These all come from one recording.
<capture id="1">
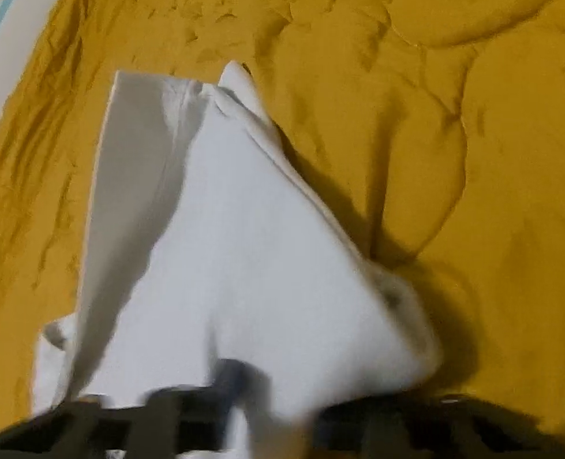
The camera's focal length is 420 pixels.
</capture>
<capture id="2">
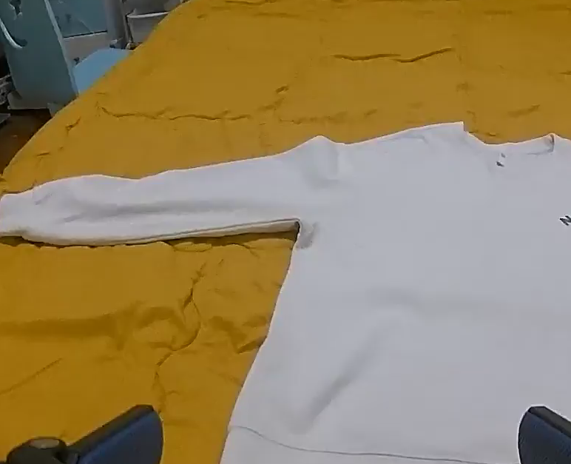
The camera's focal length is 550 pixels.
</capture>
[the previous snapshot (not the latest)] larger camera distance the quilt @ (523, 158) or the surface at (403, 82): the surface at (403, 82)
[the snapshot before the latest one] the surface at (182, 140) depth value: 240 millimetres
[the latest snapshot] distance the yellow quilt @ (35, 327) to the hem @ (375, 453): 351 millimetres
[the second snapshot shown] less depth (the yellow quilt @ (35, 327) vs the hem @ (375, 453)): the hem
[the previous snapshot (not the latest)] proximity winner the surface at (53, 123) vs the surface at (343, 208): the surface at (343, 208)
